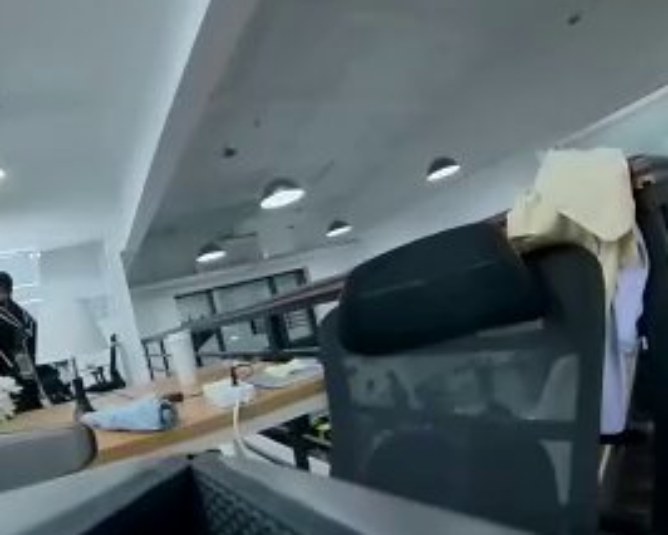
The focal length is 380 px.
is the spot at x=408, y=46 closer than 2 m to the camera
Answer: No.
quick q: the spot at x=239, y=264 farther from cam than the spot at x=106, y=516?
Answer: Yes.
Which object lies further away from the lens, the spot at x=498, y=139 or the spot at x=408, y=317?
Answer: The spot at x=498, y=139.
Say the depth of the spot at x=31, y=86.
Answer: About 2.68 m.
how far between the spot at x=239, y=264 and the spot at x=408, y=46
Answer: About 4.09 m.
How far into the scene is the spot at x=350, y=151, counting from the camera?
Answer: About 6.25 m.
